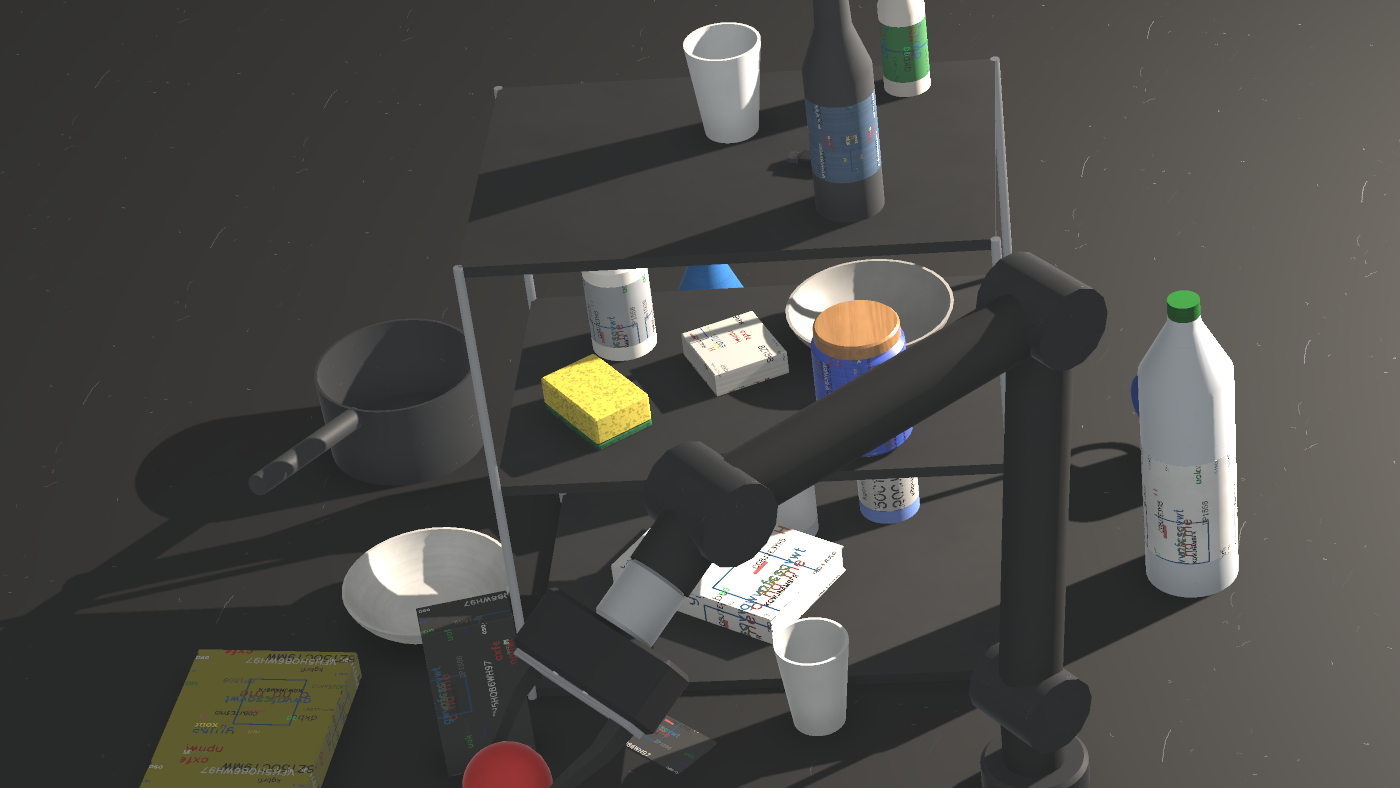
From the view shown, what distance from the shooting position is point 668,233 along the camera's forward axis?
119.06 inches

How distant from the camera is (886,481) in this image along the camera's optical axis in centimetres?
340.5

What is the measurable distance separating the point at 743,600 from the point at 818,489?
8.69 inches

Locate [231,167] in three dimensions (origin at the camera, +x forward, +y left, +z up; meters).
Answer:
(4.163, 0.559, 0.270)

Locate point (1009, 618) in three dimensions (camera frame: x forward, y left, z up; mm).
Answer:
(2989, -265, -192)

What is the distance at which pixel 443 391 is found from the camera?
371.4cm

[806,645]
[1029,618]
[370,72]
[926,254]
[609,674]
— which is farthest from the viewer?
[370,72]

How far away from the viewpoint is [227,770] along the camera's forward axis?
10.514 ft

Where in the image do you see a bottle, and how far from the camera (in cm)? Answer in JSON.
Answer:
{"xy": [1188, 456], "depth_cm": 321.3}

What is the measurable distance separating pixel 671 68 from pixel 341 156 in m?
0.418

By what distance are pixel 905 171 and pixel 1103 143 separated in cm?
97.6

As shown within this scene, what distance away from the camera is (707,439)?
3175 mm

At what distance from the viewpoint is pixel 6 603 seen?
3500mm

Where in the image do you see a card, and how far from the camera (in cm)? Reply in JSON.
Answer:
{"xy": [672, 745], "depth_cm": 321.1}

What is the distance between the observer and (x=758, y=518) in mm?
2720

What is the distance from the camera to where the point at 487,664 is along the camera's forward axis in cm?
314.5

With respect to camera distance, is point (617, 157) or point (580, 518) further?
point (580, 518)

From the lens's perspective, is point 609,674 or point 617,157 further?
point 617,157

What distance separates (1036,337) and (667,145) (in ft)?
1.599
